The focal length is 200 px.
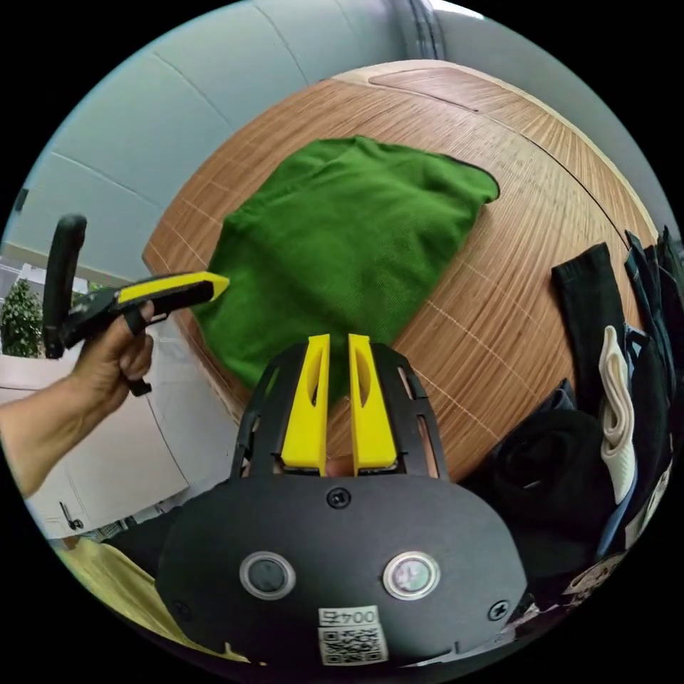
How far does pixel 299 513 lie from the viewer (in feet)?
0.134

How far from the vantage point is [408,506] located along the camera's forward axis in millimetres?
42

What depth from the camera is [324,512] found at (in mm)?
41

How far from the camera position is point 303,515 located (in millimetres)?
40

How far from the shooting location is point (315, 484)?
48mm

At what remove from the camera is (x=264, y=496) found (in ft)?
0.144
